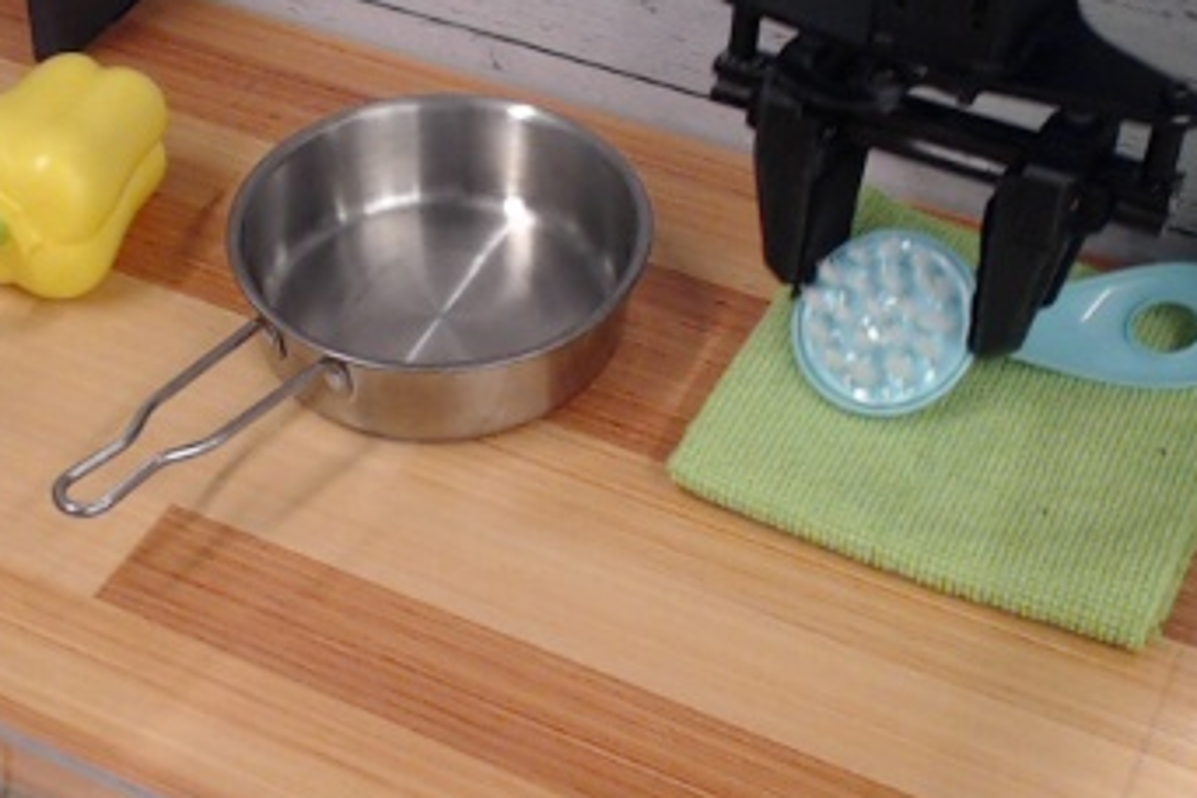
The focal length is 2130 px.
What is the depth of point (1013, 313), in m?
0.447
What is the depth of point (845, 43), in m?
0.436
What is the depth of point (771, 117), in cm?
45.2
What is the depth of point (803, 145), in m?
0.451
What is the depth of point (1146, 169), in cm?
42.3
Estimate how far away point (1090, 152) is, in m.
0.424
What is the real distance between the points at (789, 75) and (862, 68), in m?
0.020
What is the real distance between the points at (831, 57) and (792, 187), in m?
0.029
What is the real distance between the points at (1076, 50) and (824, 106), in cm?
5.2
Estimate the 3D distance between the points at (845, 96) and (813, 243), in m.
0.036
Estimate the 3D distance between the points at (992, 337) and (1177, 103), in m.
0.065
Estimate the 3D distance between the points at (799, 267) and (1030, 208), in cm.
6.0
